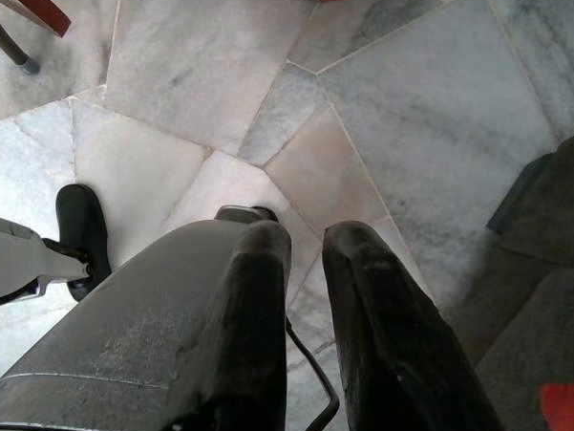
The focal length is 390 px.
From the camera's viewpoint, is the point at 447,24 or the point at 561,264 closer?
the point at 561,264

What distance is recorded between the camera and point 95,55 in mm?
606

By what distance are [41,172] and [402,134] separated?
59.6 cm

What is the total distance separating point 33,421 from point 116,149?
0.593 metres

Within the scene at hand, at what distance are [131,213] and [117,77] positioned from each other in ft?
0.721

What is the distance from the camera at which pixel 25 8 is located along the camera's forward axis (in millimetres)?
297

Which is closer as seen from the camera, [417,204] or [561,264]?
[561,264]

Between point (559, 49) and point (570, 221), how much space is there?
0.343 m

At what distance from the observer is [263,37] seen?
0.605 meters

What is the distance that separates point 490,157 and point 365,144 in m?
0.206

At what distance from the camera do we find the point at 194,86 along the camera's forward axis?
612 mm

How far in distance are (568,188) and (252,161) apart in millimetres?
435

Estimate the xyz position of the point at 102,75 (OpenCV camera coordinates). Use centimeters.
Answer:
(-29.7, -22.5, 60.9)

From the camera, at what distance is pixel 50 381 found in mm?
103

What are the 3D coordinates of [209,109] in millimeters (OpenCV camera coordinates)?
(-125, -171, 616)

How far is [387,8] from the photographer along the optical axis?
60.1 cm

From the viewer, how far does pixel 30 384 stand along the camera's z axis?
0.104 meters

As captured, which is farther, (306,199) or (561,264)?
(306,199)

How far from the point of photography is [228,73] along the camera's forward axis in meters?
0.611

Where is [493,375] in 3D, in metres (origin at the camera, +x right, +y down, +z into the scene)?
(0.204, 0.158, 0.381)

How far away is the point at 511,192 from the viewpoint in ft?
2.032
